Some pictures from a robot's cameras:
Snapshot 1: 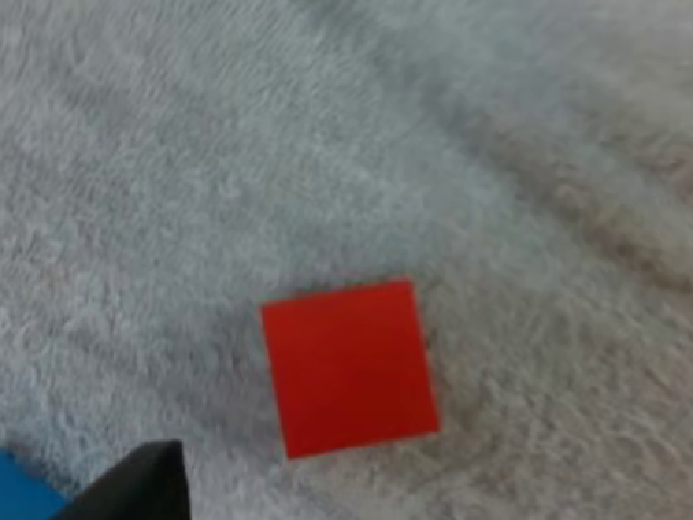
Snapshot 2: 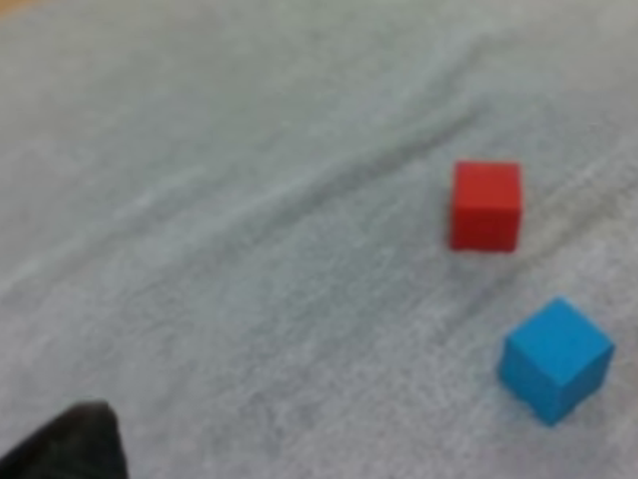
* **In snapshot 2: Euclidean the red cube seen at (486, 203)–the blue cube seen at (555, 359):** 11.5 centimetres.
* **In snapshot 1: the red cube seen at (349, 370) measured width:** 3.8 centimetres.
